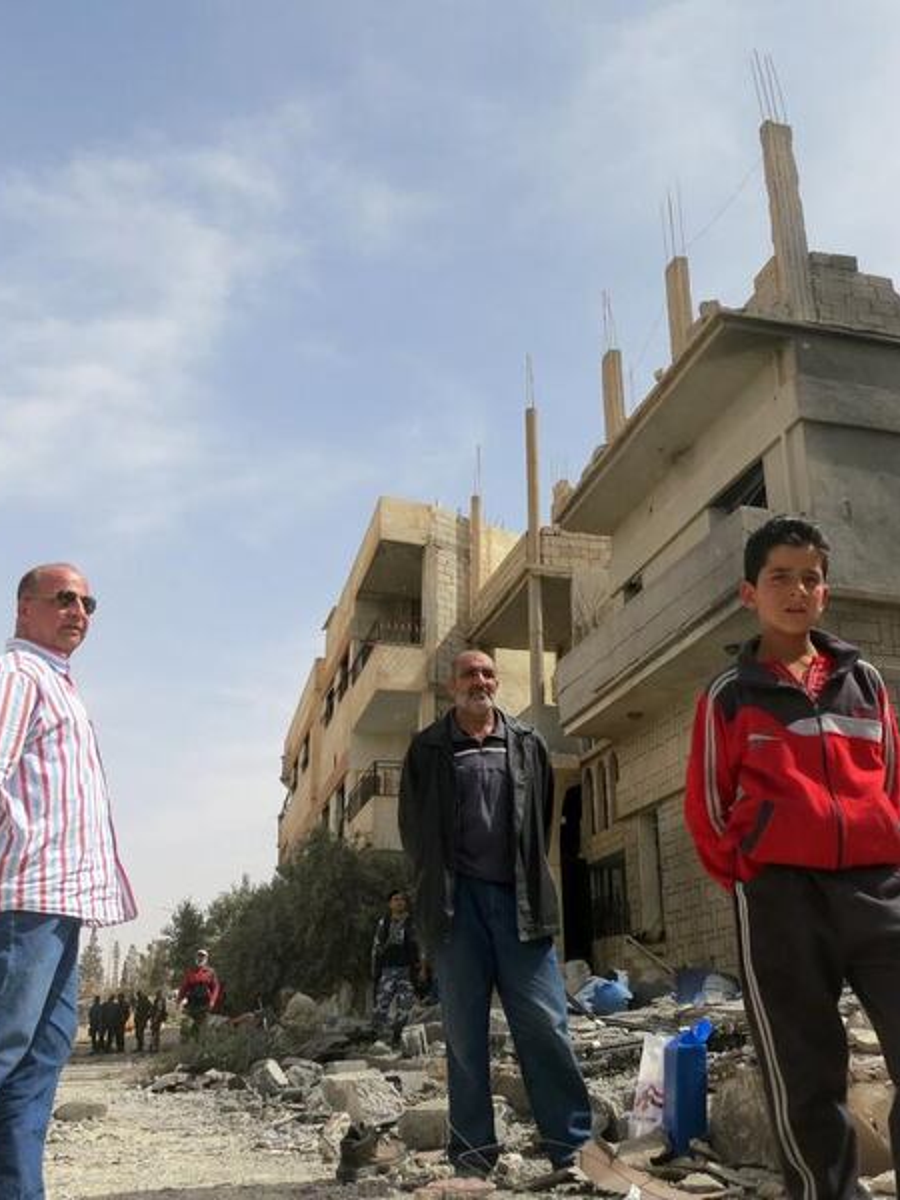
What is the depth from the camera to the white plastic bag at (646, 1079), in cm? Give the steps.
Edge pixels: (651, 1033), (644, 1137)
Actual span across the view ≈ 40.0 cm
Apparent span = √((651 - 644)² + (1137 - 1033)²) = 104 px
Focal length ≈ 1120 px
Distance = focal length · actual span / apparent span = 1120 · 40.0 / 104 = 430.8 cm
